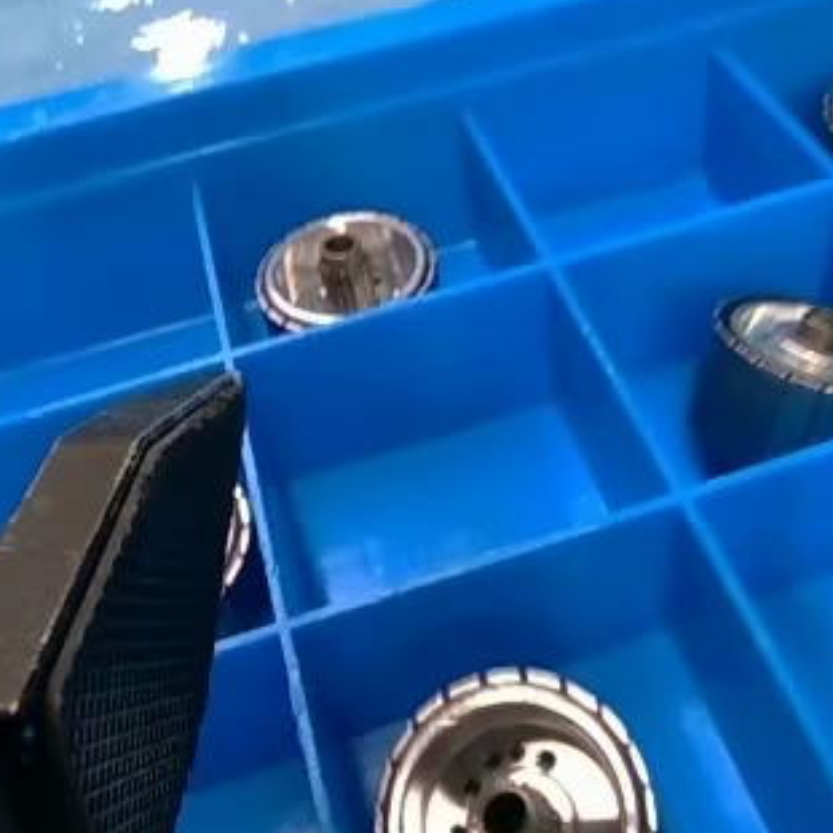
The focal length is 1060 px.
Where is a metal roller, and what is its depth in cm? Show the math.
Position in the image: (518, 810)
Endpoints: (379, 808), (654, 808)
Span in pixels = 654 - 379 = 275 px
Actual span ≈ 3.4 cm
Depth = focal length × actual span / span in pixels = 1060 × 3.4 / 275 = 13.1 cm
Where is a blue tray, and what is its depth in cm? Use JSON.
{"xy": [483, 494], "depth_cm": 17.9}
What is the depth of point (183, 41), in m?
0.30
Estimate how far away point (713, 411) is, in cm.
17.3
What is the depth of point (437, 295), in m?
0.17
